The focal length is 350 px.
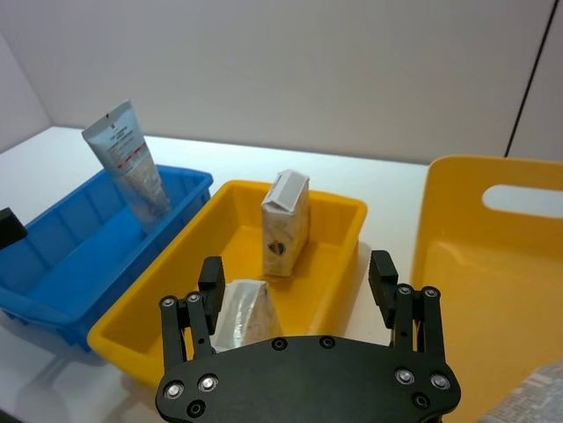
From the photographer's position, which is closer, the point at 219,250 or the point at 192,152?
the point at 219,250

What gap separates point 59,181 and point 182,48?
0.325 meters

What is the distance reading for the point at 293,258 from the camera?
381 mm

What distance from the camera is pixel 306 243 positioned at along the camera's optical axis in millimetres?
430

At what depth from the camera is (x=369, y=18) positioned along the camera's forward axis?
1.486 feet

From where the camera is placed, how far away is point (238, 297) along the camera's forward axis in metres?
0.251

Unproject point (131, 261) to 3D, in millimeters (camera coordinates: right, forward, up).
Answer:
(-152, 346, -50)

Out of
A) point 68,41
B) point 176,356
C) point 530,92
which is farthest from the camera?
point 68,41

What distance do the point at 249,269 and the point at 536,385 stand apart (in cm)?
28.2

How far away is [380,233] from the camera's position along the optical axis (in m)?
0.445

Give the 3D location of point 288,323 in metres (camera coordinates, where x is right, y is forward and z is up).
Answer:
(0.005, 0.351, -0.114)

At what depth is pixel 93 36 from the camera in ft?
2.031

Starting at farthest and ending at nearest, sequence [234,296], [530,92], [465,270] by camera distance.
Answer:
[530,92] → [465,270] → [234,296]

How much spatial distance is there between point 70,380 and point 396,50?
0.540 m

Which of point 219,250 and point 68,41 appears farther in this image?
point 68,41

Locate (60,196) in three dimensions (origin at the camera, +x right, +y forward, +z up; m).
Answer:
(-0.379, 0.582, 0.024)

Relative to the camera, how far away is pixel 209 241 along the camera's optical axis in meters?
0.407

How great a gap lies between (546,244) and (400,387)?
0.359 meters

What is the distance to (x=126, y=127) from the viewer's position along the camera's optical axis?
361 mm

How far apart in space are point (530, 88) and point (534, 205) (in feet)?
0.503

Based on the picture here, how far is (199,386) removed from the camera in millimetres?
108

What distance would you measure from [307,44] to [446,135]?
9.77 inches

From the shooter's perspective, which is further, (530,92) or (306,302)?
(530,92)
